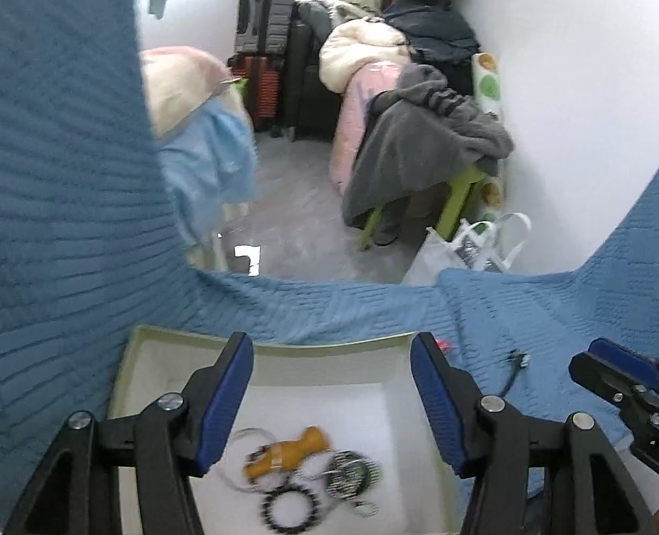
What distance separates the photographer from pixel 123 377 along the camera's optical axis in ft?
0.68

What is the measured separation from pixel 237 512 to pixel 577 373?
0.29 m

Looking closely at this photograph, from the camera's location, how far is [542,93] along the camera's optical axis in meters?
0.72

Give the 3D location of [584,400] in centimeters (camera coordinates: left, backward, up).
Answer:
(-38.9, -36.0, -20.8)

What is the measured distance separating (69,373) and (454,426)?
21.2 cm

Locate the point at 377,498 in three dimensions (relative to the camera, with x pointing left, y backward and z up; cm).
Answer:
(-4.7, -26.1, -22.6)

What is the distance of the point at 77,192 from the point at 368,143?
85.6 cm

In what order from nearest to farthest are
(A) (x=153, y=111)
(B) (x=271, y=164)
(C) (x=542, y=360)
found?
(A) (x=153, y=111) < (C) (x=542, y=360) < (B) (x=271, y=164)

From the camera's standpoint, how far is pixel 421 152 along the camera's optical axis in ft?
2.51

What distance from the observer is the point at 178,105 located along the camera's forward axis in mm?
368

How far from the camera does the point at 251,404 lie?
31.4cm

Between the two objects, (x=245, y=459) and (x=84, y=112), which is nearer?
(x=84, y=112)

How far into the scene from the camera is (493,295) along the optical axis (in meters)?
0.48

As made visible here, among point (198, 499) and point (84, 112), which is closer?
point (84, 112)

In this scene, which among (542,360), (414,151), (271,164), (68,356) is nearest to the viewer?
(68,356)

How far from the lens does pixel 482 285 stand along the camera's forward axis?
48.9 cm

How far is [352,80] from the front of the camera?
1080 mm

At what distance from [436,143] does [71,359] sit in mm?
803

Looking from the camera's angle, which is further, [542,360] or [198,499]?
[542,360]

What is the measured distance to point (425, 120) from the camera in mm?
753

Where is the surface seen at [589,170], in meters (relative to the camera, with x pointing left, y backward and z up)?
(-0.638, -0.591, 0.230)

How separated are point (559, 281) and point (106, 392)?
717 millimetres

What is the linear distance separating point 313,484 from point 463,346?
0.25 meters
